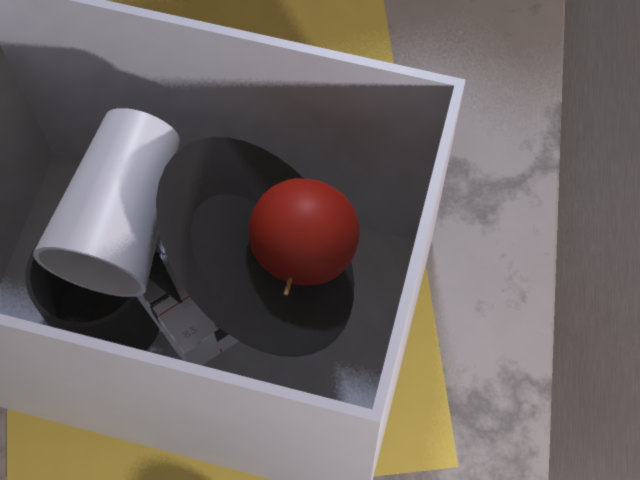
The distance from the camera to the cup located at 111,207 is 60.7 cm.
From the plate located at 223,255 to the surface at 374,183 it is 14.6 cm.
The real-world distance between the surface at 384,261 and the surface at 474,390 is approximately 11.4 cm.
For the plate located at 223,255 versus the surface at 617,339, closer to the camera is the plate located at 223,255.
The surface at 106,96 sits 72.4 cm from the camera.
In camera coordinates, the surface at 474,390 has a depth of 76.0 cm.
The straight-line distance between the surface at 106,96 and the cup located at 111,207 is 14.3 cm.
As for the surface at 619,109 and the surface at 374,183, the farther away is the surface at 619,109.
